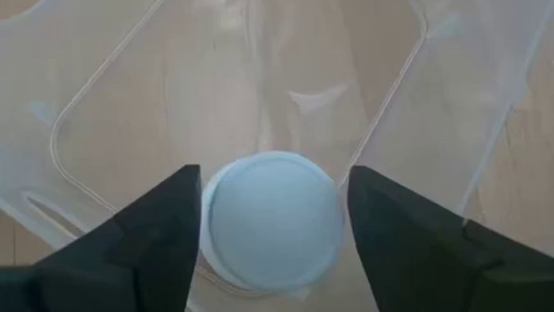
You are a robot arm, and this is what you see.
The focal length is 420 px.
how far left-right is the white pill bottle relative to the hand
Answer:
0.1 centimeters left
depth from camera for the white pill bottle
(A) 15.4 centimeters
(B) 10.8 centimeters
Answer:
(B) 10.8 centimeters
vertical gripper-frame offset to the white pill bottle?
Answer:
0.4 centimeters down
